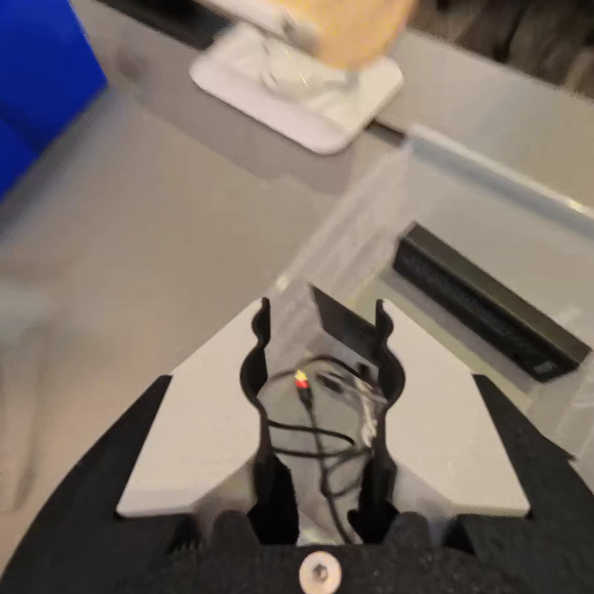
I want the one farther from the camera, pixel (182,207) or pixel (560,431).
pixel (182,207)

Is pixel (574,345) at a shallower depth than pixel (227,407)? Return a boolean.
false

If I'm looking through this camera, how far away is pixel (526,339) in inches? Roughly is fine.
about 10 inches

Depth ordering question: pixel (569,62) in front of pixel (66,389) relative to the camera? Return a boolean.
false

